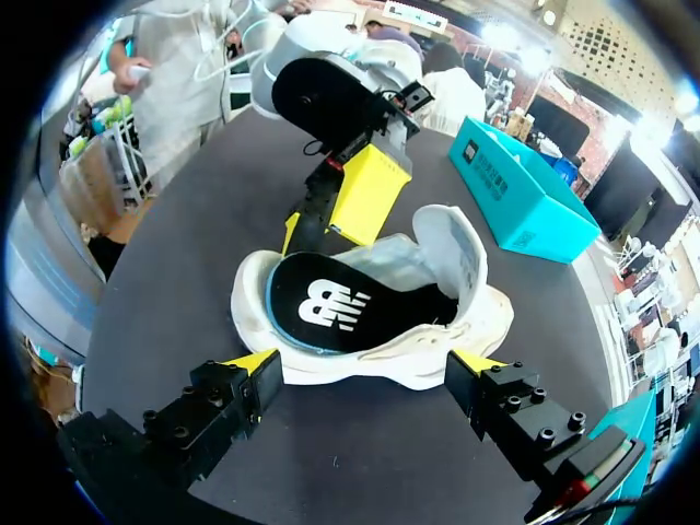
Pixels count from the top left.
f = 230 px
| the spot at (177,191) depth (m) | 0.293 |
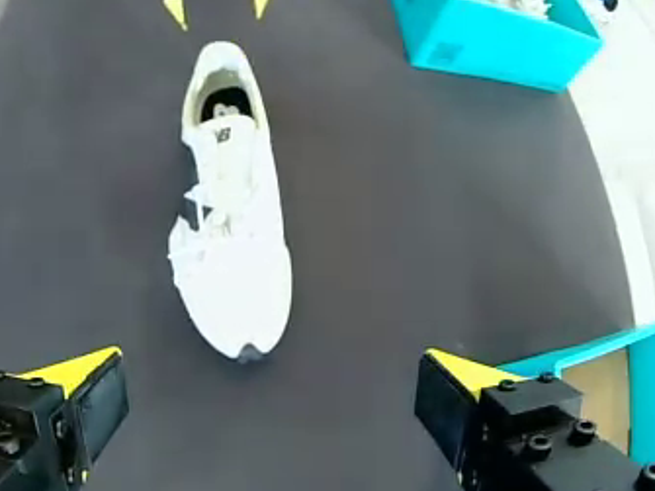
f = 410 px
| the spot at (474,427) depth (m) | 0.085 |
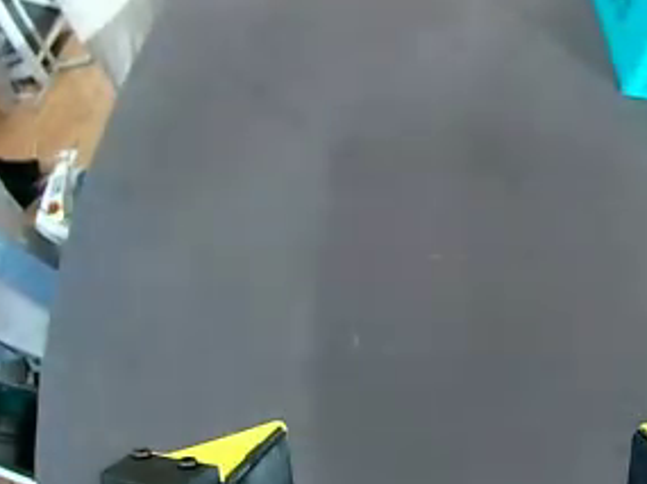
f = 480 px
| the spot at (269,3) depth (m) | 0.617 |
